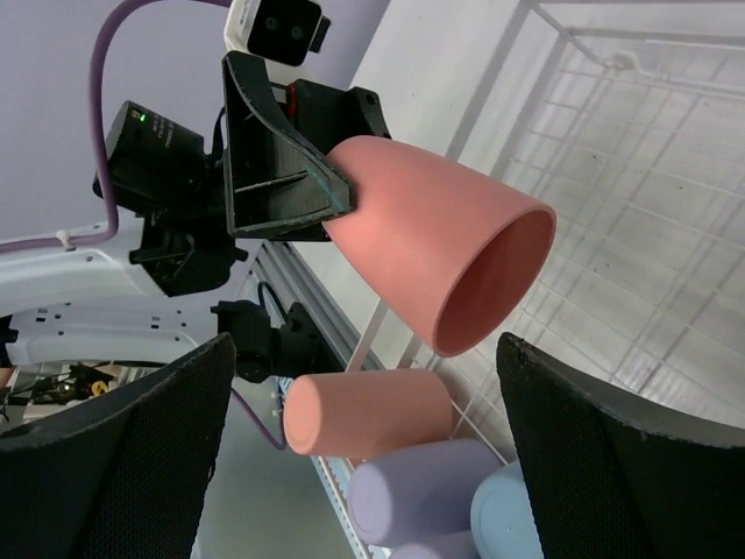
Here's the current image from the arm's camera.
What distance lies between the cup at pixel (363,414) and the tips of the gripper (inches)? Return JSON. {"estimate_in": 8.8}
